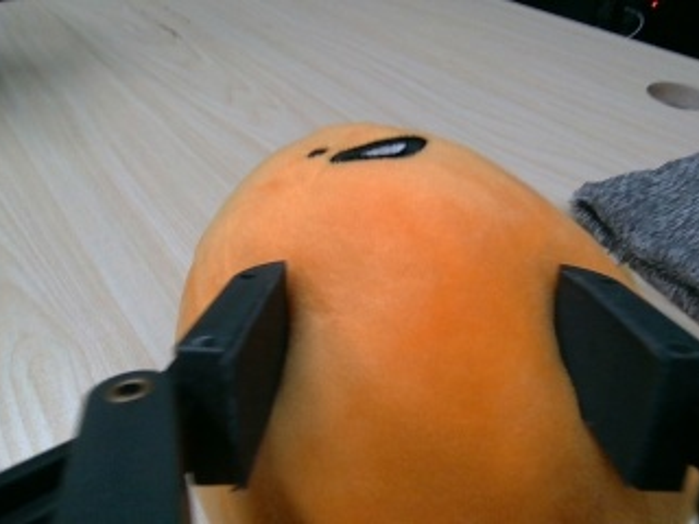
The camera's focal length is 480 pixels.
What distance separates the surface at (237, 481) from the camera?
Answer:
7 cm
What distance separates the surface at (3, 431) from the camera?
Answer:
17 cm
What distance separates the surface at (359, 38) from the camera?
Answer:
44 cm
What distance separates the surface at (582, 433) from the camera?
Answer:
8 cm
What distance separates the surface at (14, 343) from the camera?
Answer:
20 cm
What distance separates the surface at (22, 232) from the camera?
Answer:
25 cm
